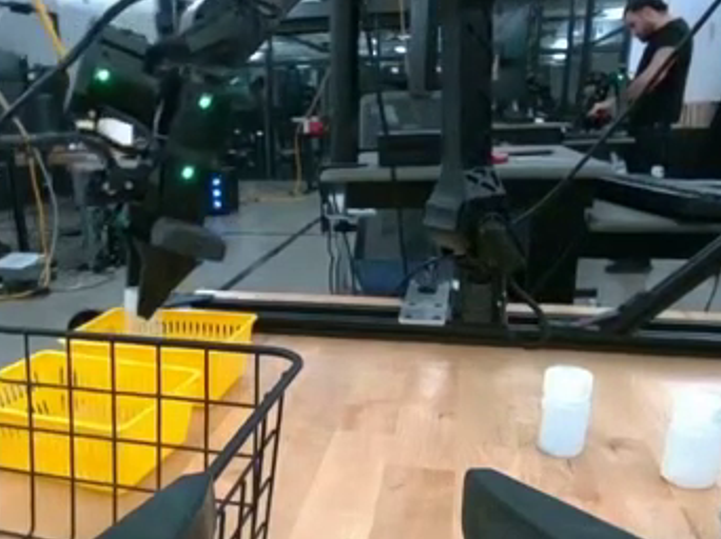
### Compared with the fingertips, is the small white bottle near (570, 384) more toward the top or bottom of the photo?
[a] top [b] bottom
a

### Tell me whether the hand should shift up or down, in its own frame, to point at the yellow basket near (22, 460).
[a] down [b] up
a

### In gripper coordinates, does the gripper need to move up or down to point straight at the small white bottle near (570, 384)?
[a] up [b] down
b

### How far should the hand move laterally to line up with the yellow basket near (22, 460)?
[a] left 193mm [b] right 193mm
a

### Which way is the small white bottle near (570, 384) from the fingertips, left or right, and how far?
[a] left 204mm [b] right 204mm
b

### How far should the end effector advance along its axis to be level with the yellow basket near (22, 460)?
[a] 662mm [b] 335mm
b

